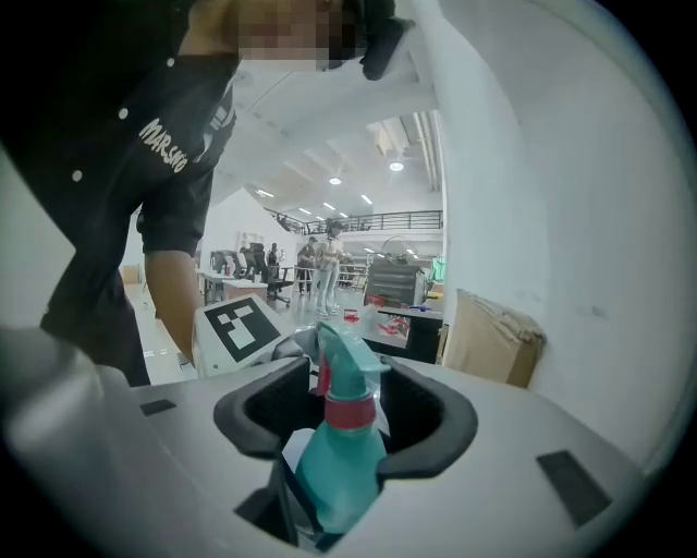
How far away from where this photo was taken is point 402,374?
2.70 inches

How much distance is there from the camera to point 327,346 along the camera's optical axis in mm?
91

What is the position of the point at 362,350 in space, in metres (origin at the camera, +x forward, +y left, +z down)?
(0.085, -0.008, 0.040)

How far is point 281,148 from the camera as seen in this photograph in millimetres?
2002

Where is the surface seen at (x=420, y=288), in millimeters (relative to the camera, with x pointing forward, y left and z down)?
(1581, -740, 127)

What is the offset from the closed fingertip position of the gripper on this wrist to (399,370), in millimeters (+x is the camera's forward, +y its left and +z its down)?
(-35, -32, -8)

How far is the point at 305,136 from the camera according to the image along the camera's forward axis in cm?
176.0

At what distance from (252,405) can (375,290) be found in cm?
159.7

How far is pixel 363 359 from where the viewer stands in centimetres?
8.0

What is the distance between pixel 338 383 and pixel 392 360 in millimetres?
31

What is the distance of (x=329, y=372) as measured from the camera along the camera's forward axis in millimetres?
88

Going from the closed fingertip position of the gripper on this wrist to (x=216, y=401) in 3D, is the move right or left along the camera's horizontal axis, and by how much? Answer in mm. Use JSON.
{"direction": "left", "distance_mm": 42}

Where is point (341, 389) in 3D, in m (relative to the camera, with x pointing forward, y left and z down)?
(0.077, 0.003, 0.060)

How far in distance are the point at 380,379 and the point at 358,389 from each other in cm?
1.2

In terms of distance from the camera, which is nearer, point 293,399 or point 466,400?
point 466,400

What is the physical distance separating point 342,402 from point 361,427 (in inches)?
0.74

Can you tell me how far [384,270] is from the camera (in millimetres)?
1595

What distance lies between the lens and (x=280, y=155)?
212.7cm

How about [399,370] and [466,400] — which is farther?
[399,370]

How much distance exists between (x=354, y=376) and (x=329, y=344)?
0.89 inches

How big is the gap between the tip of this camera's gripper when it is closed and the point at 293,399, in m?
0.043

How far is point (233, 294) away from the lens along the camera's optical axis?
76.96 inches
